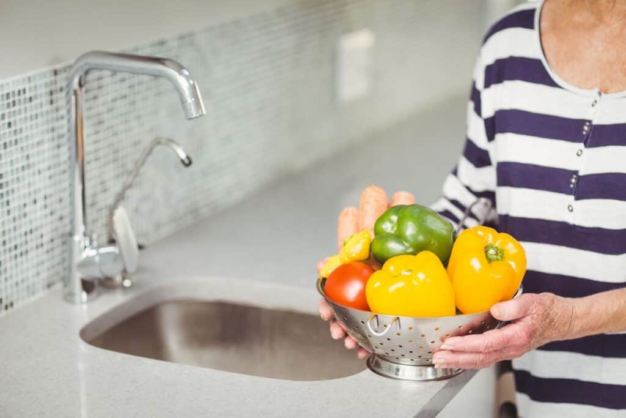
Input: Grasp planning: width of the carrot at x=371, y=207? Give it in m. Return JSON.
Output: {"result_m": 0.03}
Input: Which of the metal colander at x=408, y=338 and the carrot at x=371, y=207 is at the front, depth-wise? Return JSON.
Output: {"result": "metal colander"}
Input: How long does the yellow bell pepper at x=411, y=287 measure from end to end? Give it in m. Return JSON.
Output: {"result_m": 0.10}
Input: The colander base ring at x=408, y=370 length? Give it in m. Return JSON.
Output: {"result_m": 0.11}
